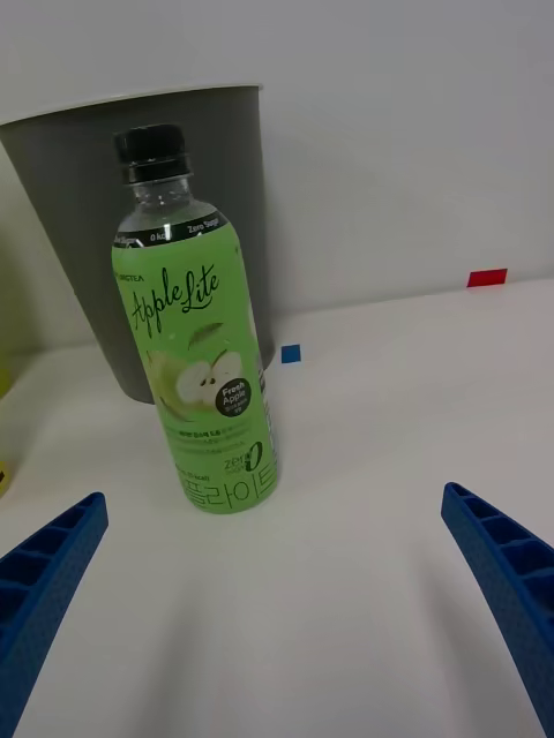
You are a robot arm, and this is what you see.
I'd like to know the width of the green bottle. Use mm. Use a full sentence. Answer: In reality, the green bottle is 59 millimetres wide.
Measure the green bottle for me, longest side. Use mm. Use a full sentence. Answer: The estimate for the length of the green bottle is 203 millimetres.
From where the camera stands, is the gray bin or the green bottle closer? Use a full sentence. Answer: Weighing the gray bin against the green bottle for camera distance, the nearer is the green bottle.
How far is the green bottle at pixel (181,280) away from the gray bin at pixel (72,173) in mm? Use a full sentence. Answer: The gray bin at pixel (72,173) lies at a distance from the green bottle at pixel (181,280) of about 156 millimetres.
